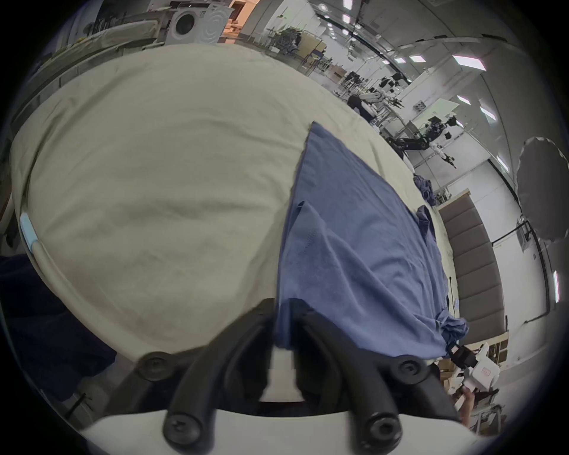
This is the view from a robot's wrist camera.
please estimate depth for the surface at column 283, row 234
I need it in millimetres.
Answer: About 154 mm
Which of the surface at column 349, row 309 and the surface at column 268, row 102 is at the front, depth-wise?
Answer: The surface at column 349, row 309
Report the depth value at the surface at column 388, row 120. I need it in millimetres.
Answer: About 2886 mm
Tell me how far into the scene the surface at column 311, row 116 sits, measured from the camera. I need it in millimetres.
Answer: About 338 mm
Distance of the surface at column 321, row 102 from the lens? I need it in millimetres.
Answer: About 469 mm
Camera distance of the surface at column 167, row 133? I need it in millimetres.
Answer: About 137 mm
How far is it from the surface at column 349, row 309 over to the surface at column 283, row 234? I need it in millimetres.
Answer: About 93 mm
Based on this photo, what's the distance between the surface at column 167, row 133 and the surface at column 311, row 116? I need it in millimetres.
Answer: About 320 mm
